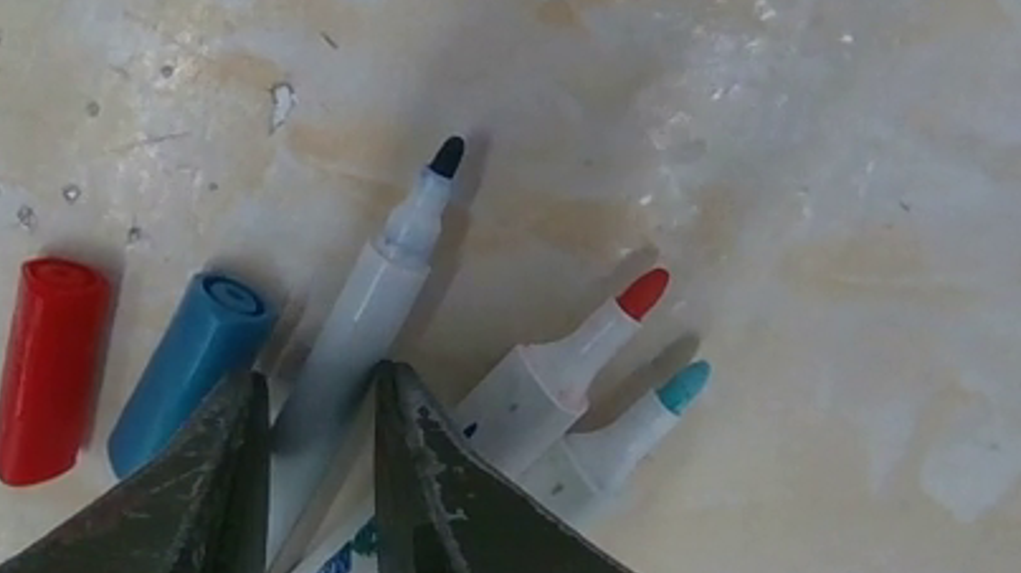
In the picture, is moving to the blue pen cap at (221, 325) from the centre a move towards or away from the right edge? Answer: Away from
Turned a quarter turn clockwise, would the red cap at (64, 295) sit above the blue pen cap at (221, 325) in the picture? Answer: Yes
